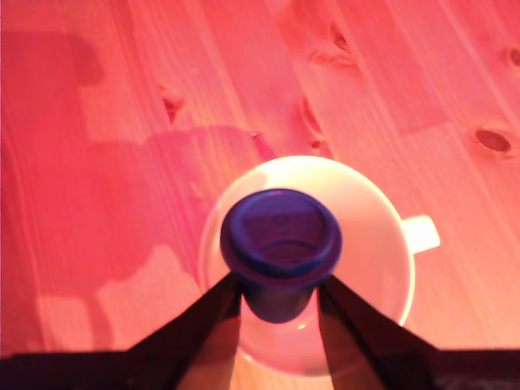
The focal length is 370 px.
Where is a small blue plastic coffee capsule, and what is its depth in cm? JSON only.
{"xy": [280, 237], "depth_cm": 9.3}
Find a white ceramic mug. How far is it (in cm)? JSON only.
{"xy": [382, 243], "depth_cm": 15.2}
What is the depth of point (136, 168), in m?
0.22
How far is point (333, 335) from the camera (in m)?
0.10
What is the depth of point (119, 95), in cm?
23.4
